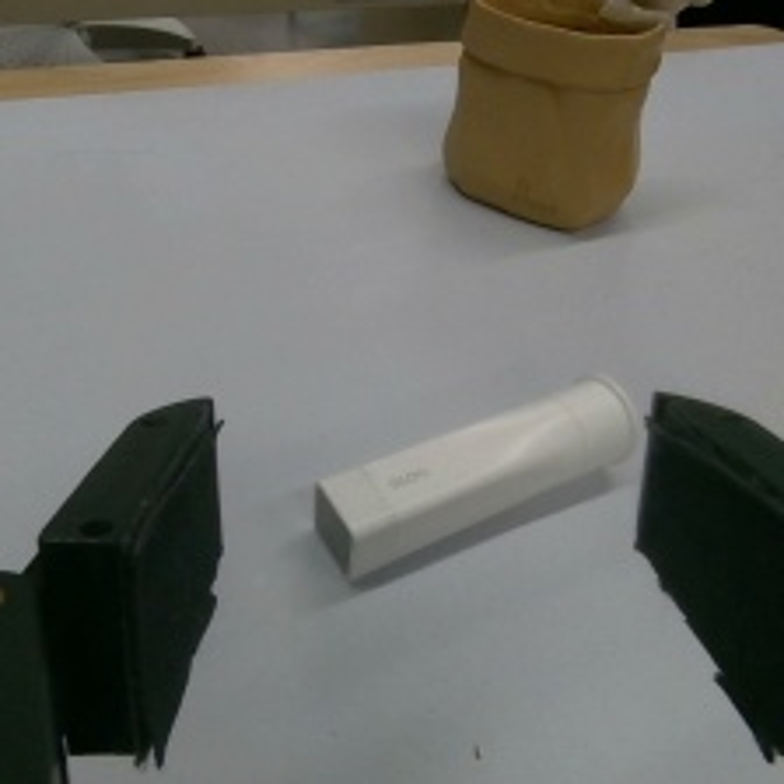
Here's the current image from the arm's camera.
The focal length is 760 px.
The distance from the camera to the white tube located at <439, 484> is 19 centimeters.
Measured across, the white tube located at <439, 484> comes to 2 centimeters.
